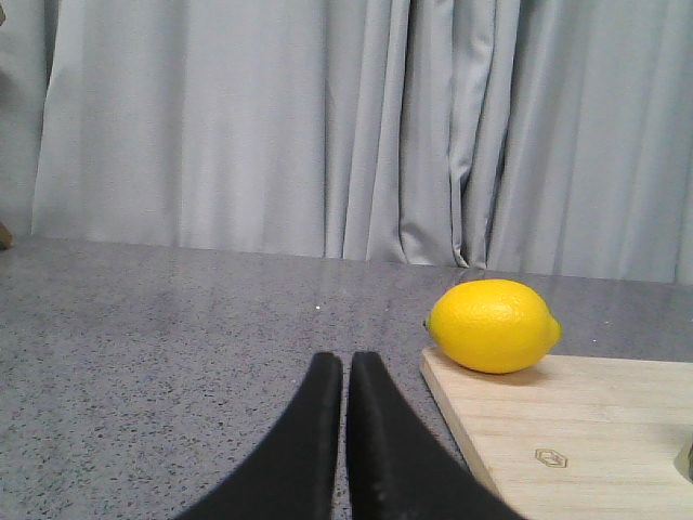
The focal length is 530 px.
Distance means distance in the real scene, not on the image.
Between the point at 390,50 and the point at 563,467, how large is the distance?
20.40 inches

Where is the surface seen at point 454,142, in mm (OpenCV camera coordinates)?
(138, -123, 689)

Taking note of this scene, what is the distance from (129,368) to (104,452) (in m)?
0.095

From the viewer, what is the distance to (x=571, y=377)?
39.3cm

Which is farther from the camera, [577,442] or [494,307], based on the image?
[494,307]

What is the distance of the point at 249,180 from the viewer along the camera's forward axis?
0.699 metres

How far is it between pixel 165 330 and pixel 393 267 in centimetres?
34.8

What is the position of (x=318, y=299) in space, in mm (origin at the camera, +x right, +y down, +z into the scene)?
(-30, 64, 557)

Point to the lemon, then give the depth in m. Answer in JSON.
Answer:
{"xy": [495, 326], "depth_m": 0.356}

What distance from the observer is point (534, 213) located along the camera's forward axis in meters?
0.768

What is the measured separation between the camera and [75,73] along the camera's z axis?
2.055 ft

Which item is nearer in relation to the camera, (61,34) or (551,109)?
(61,34)

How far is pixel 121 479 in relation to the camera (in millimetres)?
270

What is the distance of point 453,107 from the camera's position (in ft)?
2.236

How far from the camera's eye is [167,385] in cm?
36.0

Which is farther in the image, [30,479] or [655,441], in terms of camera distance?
[655,441]

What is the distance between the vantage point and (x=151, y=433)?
0.307 meters

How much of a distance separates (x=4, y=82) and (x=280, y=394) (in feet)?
1.718
